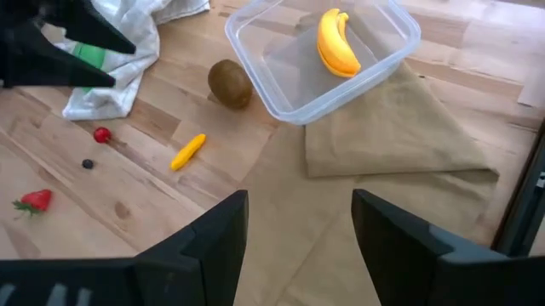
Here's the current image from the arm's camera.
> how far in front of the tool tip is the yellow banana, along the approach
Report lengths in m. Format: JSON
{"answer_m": 0.259}
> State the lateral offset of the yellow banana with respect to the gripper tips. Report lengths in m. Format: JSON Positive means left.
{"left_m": -0.059}
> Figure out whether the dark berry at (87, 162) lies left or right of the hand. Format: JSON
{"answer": "left"}
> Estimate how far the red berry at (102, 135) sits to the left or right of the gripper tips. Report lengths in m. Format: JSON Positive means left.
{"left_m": 0.281}
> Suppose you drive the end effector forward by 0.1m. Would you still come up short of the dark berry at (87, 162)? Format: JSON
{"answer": true}
